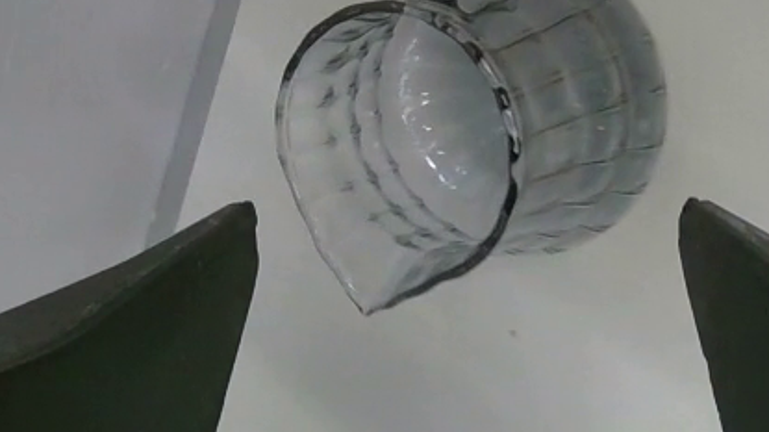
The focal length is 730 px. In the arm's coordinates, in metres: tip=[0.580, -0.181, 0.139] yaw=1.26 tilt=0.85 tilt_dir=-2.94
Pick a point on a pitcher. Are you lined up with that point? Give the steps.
Pitcher: at (467, 117)
Going straight down, the gripper lands at: (552, 171)
Gap right in the picture ≈ -0.062 m
Gap up in the picture ≈ 0.001 m
Picture right, in the arm's axes = (cos(yaw), sin(yaw)) = (cos(1.26), sin(1.26)) = (0.306, 0.952)
Picture up, in the arm's axes = (-sin(yaw), cos(yaw)) = (-0.952, 0.306)
Move = gap right × picture right + gap up × picture up = -0.062 × (0.306, 0.952) + 0.001 × (-0.952, 0.306) = (-0.020, -0.059) m
Goal = tip + move = (0.580, -0.181) + (-0.020, -0.059) = (0.560, -0.240) m
Length of the move = √((-0.020)² + (-0.059)²) = 0.062 m
Lined up (within 0.02 m)? 0.062 ≥ 0.02, so no
